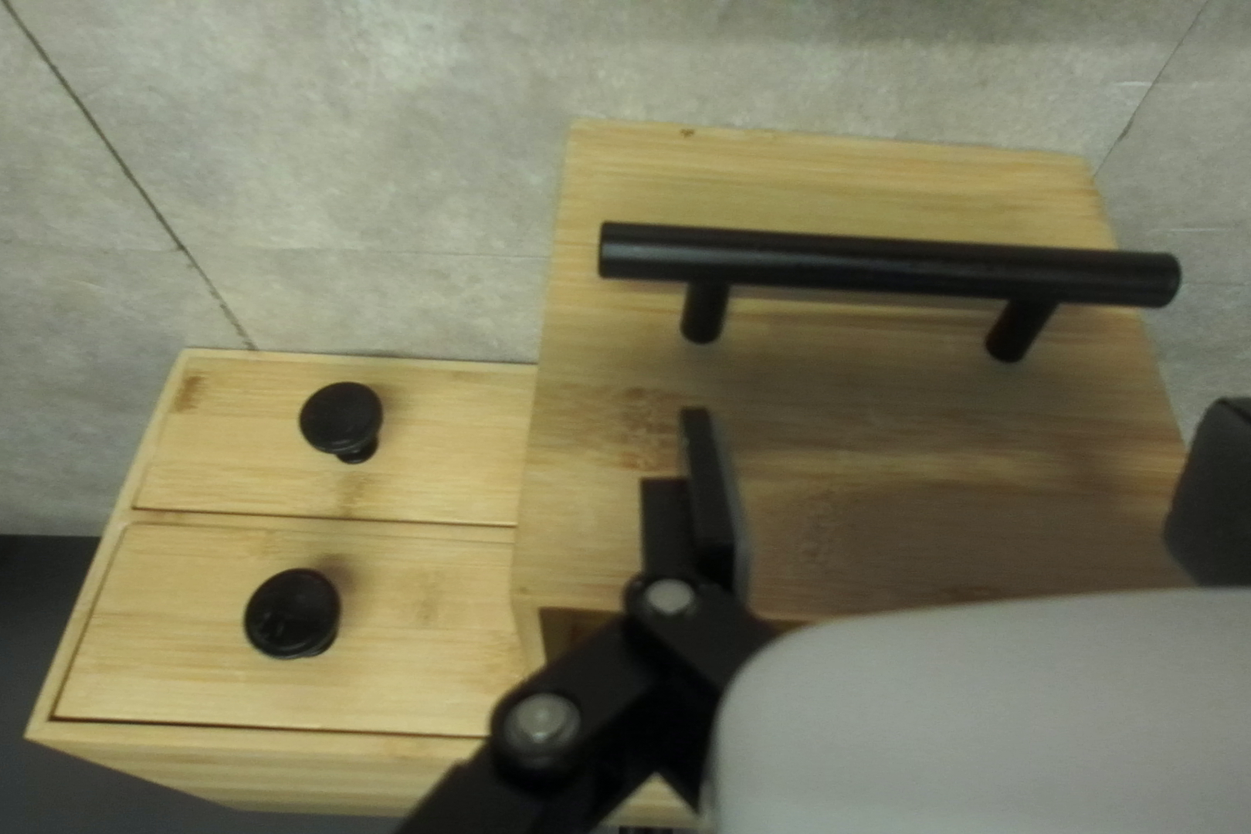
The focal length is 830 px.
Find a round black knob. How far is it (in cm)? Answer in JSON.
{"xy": [344, 409], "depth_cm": 31.9}
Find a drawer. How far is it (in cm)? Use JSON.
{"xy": [232, 464], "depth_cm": 32.9}
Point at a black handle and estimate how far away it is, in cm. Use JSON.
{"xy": [1039, 276], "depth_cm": 18.4}
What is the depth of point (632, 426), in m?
0.196
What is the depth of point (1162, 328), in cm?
32.7
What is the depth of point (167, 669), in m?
0.288
